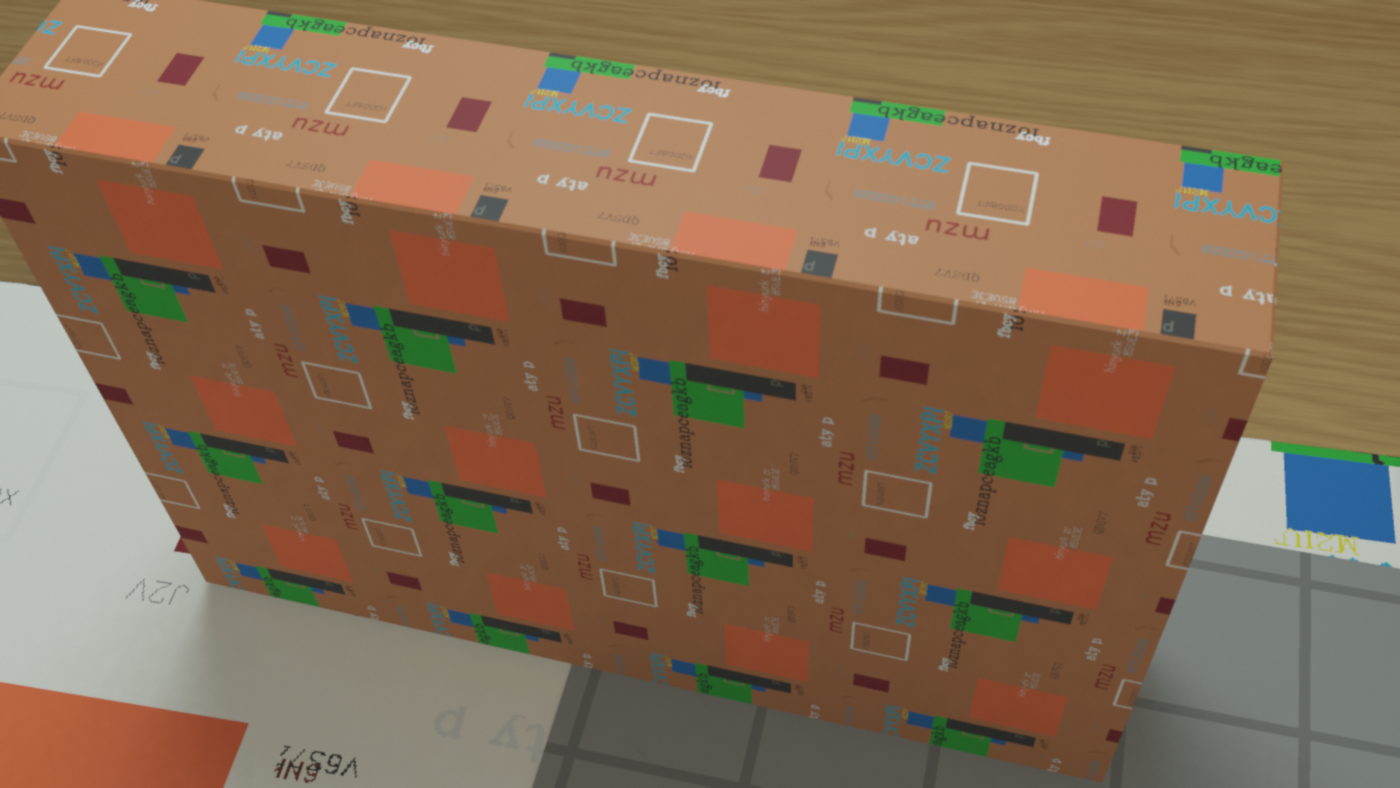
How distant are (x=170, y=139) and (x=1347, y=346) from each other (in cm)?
128.5

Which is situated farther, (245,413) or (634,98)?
(245,413)

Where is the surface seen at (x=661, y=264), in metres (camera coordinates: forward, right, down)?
(0.321, -0.008, -0.027)

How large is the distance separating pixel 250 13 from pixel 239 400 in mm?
101

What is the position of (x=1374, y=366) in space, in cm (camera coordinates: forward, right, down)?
(140.2, 60.8, -2.5)

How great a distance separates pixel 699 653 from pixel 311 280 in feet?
0.543

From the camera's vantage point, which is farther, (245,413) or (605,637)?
(605,637)

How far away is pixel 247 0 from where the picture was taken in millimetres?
1787

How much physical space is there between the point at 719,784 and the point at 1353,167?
4.335ft

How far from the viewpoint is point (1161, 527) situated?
347 millimetres

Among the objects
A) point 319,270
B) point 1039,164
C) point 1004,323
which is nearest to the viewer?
point 1004,323

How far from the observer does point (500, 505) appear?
41.6 cm

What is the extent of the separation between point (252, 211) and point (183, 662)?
0.660 feet

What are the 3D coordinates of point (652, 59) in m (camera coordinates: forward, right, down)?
(1.697, -0.052, -0.365)

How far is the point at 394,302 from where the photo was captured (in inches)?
14.03

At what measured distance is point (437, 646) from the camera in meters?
0.488

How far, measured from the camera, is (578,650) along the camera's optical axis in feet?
1.550

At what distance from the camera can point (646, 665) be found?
46.8 cm

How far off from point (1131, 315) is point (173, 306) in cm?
22.7

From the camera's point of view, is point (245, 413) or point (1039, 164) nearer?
point (1039, 164)

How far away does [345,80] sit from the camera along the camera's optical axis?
35.5cm

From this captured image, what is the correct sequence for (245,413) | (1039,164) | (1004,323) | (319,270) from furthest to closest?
(245,413)
(319,270)
(1039,164)
(1004,323)

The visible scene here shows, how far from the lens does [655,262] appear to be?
32.1 centimetres
